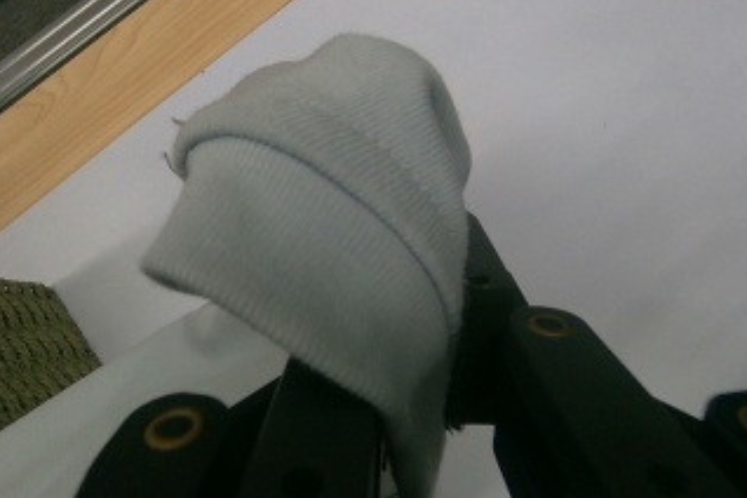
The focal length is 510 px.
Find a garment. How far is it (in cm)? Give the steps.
Position in the image: (313, 233)
Opposite edges: (160, 233), (460, 277)
Size in the image = sqrt((460 - 160)^2 + (277 - 233)^2) = 303 px
Real size: about 4.4 cm
Depth = focal length * real size / size in the image = 510 * 4.4 / 303 = 7.4 cm
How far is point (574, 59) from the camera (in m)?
0.35
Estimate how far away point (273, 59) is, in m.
0.37
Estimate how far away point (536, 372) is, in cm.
6.4
